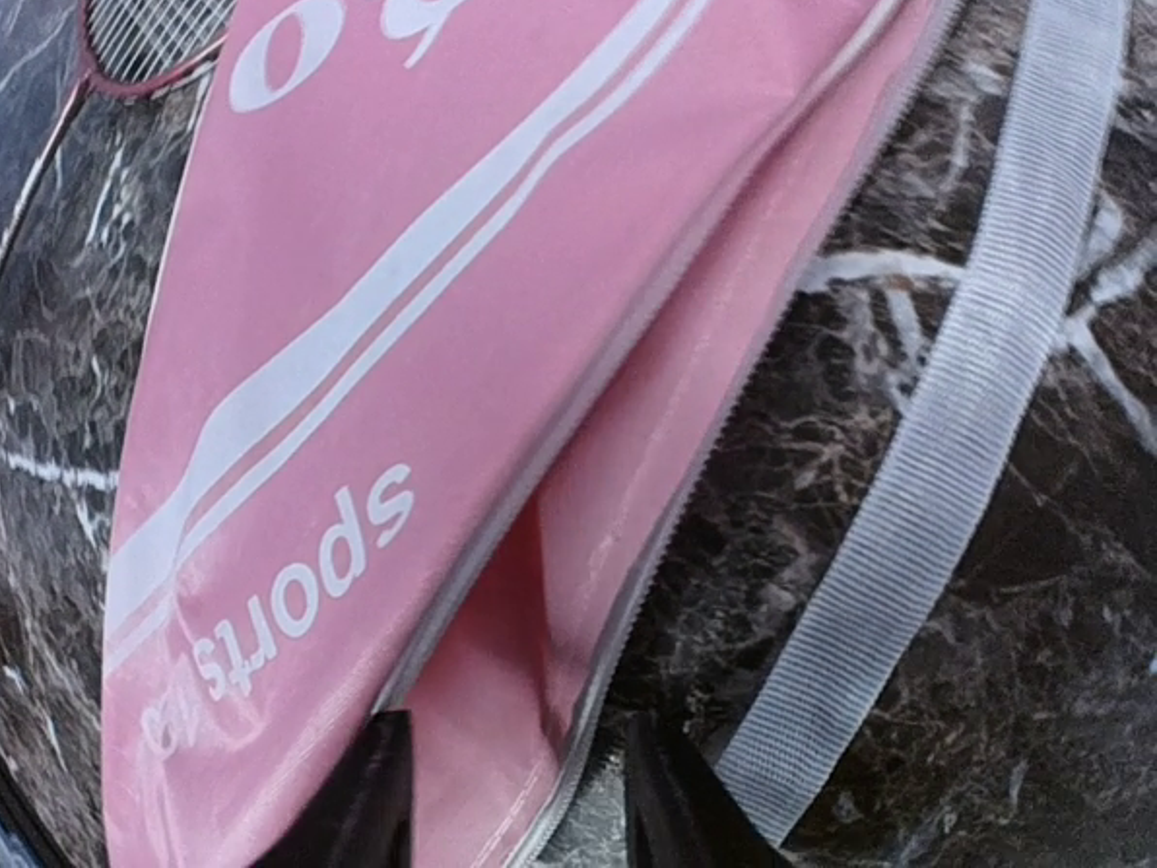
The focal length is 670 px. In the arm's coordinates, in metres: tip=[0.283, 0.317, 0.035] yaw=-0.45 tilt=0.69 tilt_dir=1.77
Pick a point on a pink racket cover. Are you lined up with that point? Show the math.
Pink racket cover: pixel (472, 148)
Where the gripper would land, going straight down: (552, 715)
Gap right in the image ≈ -0.011 m
Gap up in the image ≈ 0.099 m
Image right, in the arm's axes = (cos(yaw), sin(yaw)) = (cos(-0.45), sin(-0.45)) = (0.900, -0.435)
Image up, in the arm's axes = (-sin(yaw), cos(yaw)) = (0.435, 0.900)
Move = gap right · image right + gap up · image up = -0.011 · (0.900, -0.435) + 0.099 · (0.435, 0.900) = (0.033, 0.094) m
Target = tip + move = (0.283, 0.317) + (0.033, 0.094) = (0.316, 0.411) m
Length of the move = √(0.033² + 0.094²) = 0.100 m
Lined up (within 0.02 m)? 0.100 ≥ 0.02, so no
